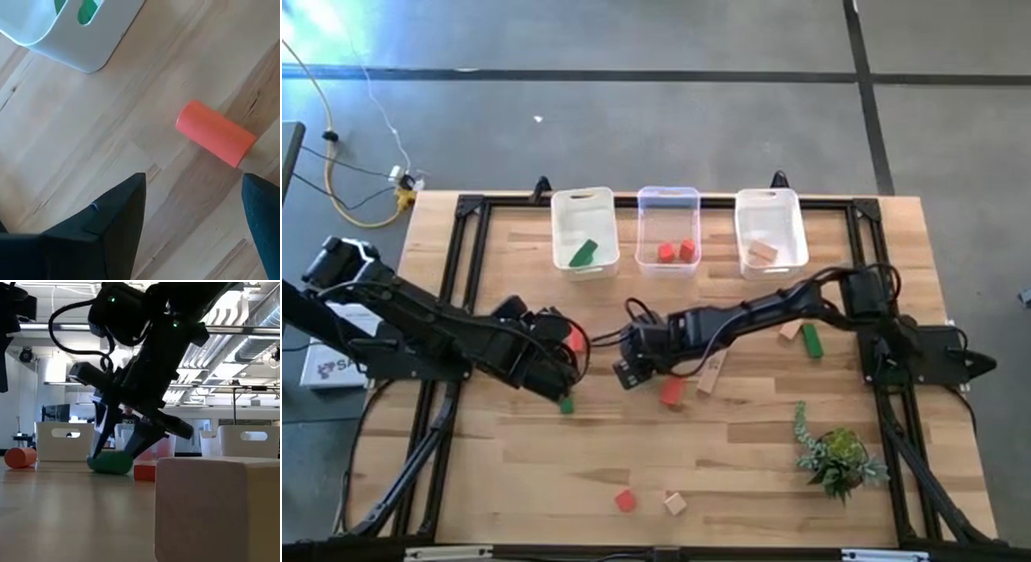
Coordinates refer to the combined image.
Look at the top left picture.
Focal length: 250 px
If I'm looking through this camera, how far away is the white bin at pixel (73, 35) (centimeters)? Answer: roughly 20.8 centimeters
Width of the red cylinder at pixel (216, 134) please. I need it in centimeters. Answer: roughly 2.9 centimeters
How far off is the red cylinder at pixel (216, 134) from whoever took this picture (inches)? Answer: roughly 7.8 inches
